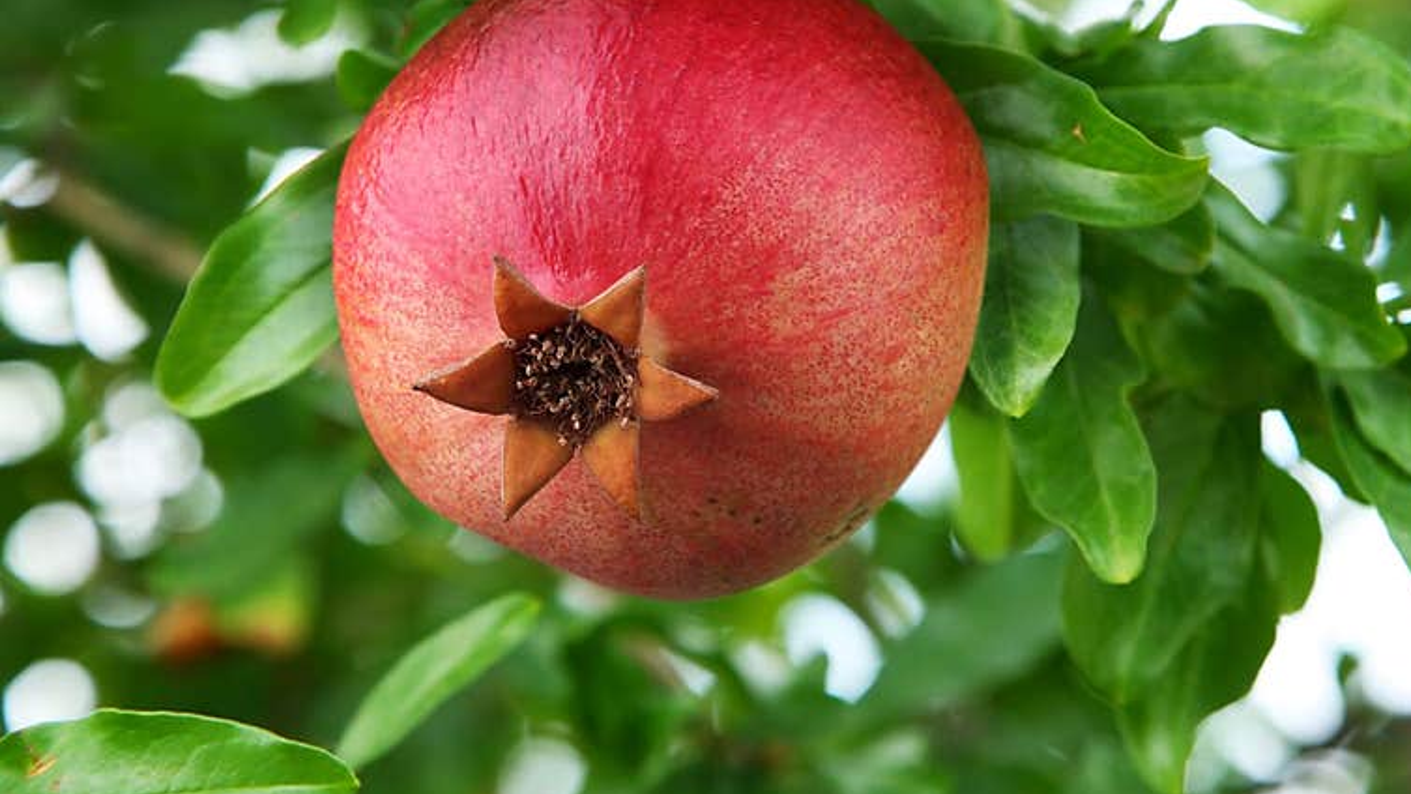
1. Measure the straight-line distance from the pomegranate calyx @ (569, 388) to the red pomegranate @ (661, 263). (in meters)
about 0.020 meters
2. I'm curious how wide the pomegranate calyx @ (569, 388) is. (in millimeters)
about 36 millimeters
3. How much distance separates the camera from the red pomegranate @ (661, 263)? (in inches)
about 14.4 inches
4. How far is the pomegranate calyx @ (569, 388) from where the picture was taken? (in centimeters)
about 36.4 centimeters
